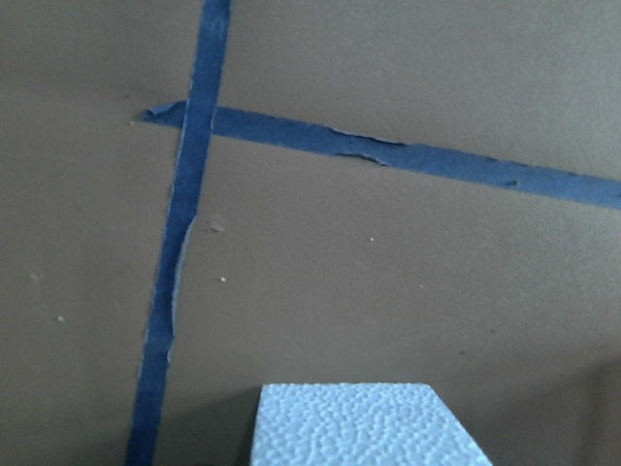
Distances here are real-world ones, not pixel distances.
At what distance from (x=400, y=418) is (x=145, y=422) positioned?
8.9 cm

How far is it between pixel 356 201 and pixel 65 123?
10.2 cm

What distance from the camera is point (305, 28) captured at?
0.504 feet

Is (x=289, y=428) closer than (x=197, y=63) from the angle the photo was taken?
Yes

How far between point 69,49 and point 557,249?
18.3cm

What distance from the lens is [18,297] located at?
0.154m

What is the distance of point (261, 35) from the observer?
0.502 feet

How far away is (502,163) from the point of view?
159 millimetres

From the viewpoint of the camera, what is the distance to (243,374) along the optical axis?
0.158m

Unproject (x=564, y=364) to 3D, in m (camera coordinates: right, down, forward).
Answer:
(0.092, 0.049, 0.164)

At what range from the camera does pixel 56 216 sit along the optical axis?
153mm

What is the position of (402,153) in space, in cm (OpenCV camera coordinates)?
(3.2, -2.7, 15.7)

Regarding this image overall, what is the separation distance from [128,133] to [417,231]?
0.346ft

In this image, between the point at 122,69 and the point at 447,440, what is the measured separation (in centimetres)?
15.3

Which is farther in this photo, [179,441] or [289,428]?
[179,441]

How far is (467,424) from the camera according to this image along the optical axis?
6.43 inches

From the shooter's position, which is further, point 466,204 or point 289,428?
point 466,204

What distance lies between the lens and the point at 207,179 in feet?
0.507

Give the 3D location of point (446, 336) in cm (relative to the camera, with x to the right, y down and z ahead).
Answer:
(4.9, 3.8, 16.1)

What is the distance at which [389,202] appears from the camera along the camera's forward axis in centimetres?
15.8

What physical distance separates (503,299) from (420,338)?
1.30 inches
